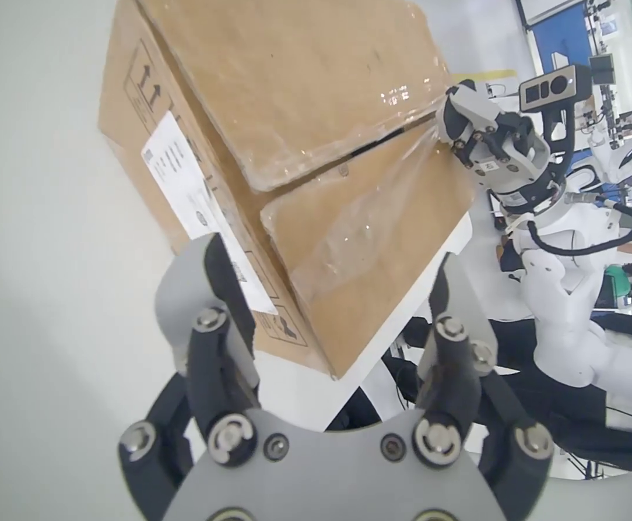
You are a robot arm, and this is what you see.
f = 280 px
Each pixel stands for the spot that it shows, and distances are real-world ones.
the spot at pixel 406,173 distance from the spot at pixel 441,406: 20.0 centimeters
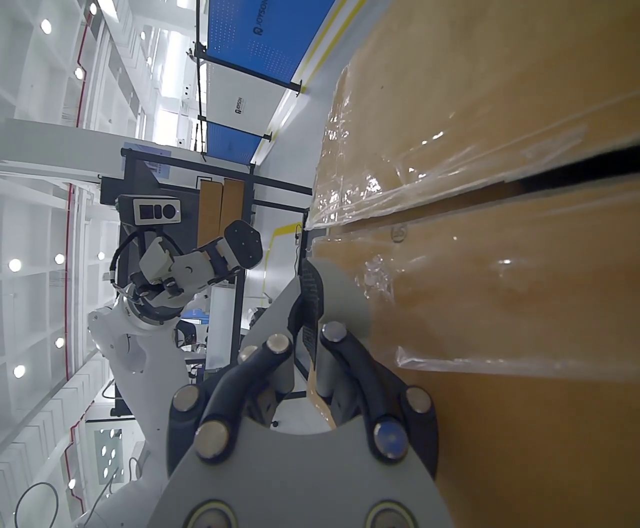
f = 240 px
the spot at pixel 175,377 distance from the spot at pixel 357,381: 36.2 centimeters
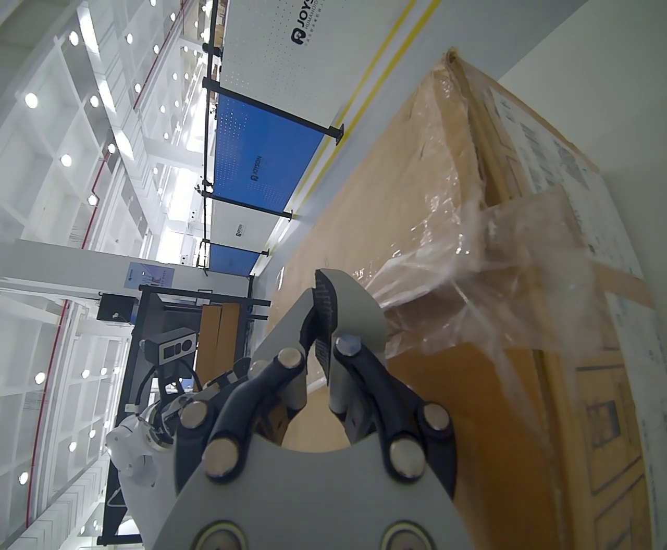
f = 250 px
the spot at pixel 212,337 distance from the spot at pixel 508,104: 94.1 centimeters
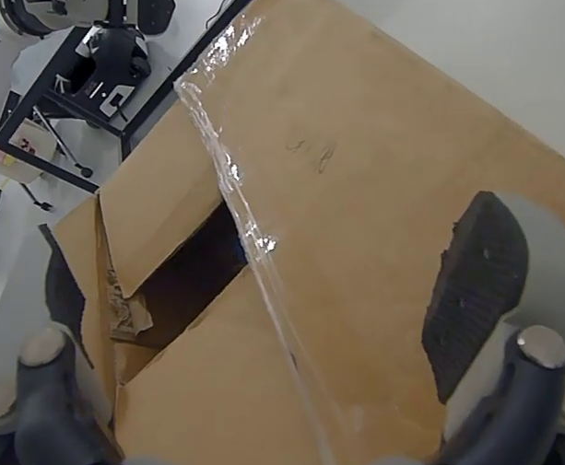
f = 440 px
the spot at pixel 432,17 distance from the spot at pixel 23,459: 43.8 centimeters
